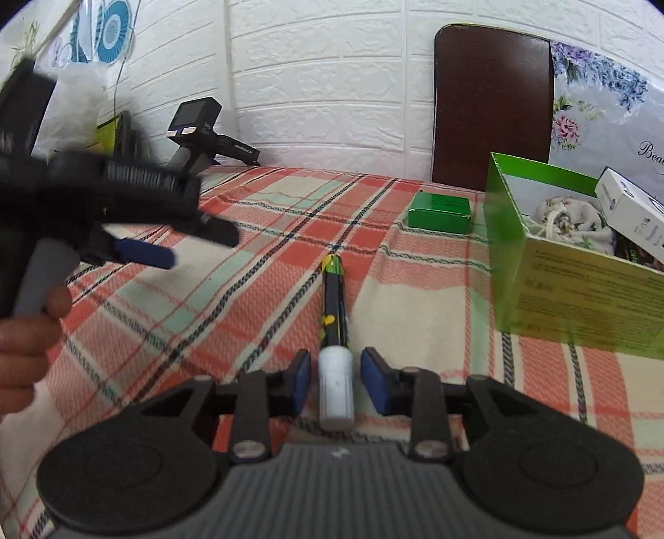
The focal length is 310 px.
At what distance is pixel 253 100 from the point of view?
474 mm

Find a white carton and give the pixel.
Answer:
(630,211)

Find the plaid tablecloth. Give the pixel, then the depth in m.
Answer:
[248, 290], 0.222 m

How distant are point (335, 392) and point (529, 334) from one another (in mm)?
130

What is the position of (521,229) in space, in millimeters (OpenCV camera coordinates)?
(97, -31, 145)

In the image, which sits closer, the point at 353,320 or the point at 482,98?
the point at 353,320

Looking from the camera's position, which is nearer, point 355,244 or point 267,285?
point 267,285

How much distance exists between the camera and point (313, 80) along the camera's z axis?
421mm

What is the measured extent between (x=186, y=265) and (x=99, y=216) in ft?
0.434

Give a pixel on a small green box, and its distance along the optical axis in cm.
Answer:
(439, 212), 27.4 cm

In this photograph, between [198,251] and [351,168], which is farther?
[351,168]

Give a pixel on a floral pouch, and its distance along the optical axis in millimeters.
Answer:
[568,220], 178 millimeters

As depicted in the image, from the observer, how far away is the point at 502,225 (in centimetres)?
20.0

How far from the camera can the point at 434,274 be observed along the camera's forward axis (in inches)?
8.86

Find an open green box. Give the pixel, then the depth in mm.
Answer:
(582,290), 137 mm

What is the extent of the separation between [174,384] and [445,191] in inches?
15.02

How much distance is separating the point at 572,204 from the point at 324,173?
0.354 metres

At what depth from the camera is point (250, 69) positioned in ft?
1.444

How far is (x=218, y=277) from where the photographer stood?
0.772ft

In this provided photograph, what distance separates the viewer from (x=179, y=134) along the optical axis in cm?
40.6

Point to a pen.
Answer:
(335,307)

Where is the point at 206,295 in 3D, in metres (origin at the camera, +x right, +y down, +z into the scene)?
(-0.101, 0.006, 0.219)

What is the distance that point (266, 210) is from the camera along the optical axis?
33.8 cm
